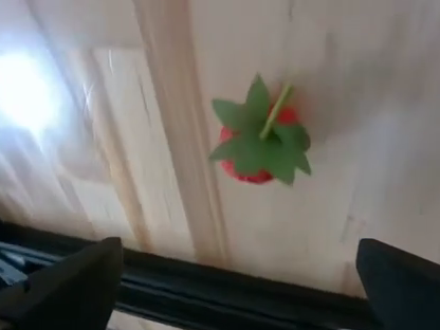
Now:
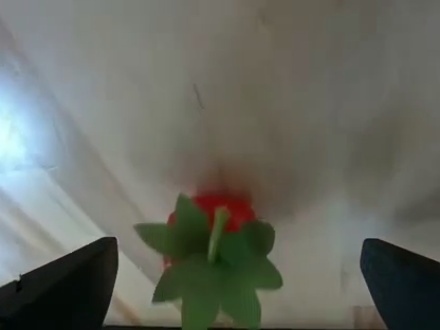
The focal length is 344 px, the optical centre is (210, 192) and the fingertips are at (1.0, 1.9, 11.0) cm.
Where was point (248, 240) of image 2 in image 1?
[292, 135]
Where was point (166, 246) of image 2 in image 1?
[231, 121]
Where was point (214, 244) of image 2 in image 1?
[272, 118]
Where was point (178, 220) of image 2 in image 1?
[248, 99]
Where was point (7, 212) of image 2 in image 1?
[95, 96]
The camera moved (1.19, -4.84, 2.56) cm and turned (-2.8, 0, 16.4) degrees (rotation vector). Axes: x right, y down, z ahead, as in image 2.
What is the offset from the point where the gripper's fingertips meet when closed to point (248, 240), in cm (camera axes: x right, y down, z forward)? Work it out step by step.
In image 1: (292, 135)
Lens distortion: small
Corrected for the turn = (292, 135) rotated by (2.8, 0, -16.4) degrees = (271, 97)
Parallax in y = 97 - 240 = -143 px
Pixels from centre = 97 - 192 = -95 px
Depth = (focal length · move down - pixels from centre · move ahead) / parallax = (344 · (-4.84) - (-95) · 2.56) / (-143) = (-1664.96 - (-243.2)) / (-143) = -1421.76 / (-143) = 9.9 cm
Right of the camera = (x - centre x) · depth / focal length = (248 - 210) · 9.9 / 344 = 1.1 cm
Down from the camera = (y - centre y) · depth / focal length = (240 - 192) · 9.9 / 344 = 1.4 cm
Offset = (right, down, depth) - fingertips = (1.1, 1.4, 9.9) - (1.0, 1.9, 11.0) = (0.1, -0.5, -1.1) cm
Between the fingers? yes
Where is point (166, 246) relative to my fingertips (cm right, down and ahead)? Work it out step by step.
In image 1: (231, 121)
Lens distortion: small
Corrected for the turn = (231, 121) rotated by (2.8, 0, -16.4) degrees = (208, 100)
Parallax in y = 100 - 246 = -146 px
Pixels from centre = 100 - 192 = -92 px
Depth = (focal length · move down - pixels from centre · move ahead) / parallax = (344 · (-4.84) - (-92) · 2.56) / (-146) = (-1664.96 - (-235.52)) / (-146) = -1429.44 / (-146) = 9.8 cm
Right of the camera = (x - centre x) · depth / focal length = (166 - 210) · 9.8 / 344 = -1.3 cm
Down from the camera = (y - centre y) · depth / focal length = (246 - 192) · 9.8 / 344 = 1.5 cm
Offset = (right, down, depth) - fingertips = (-1.3, 1.5, 9.8) - (1.0, 1.9, 11.0) = (-2.3, -0.4, -1.2) cm
Between the fingers? maybe
